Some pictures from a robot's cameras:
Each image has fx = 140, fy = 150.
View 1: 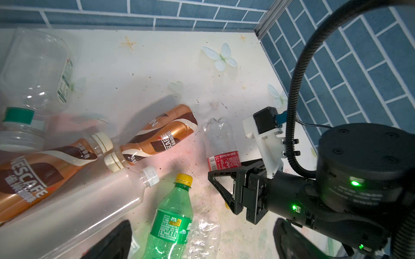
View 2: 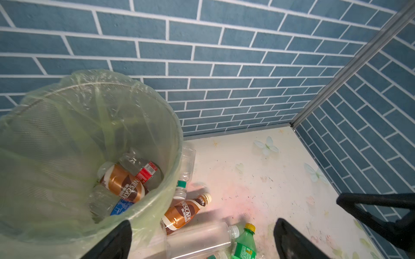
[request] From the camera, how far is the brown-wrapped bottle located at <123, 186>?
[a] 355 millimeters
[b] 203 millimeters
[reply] [a]
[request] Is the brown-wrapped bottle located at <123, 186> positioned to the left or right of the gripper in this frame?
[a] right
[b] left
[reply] [b]
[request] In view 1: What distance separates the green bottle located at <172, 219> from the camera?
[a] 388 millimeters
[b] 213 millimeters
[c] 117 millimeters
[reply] [b]
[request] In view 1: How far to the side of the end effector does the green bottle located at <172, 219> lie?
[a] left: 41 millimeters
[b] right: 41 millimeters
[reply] [a]
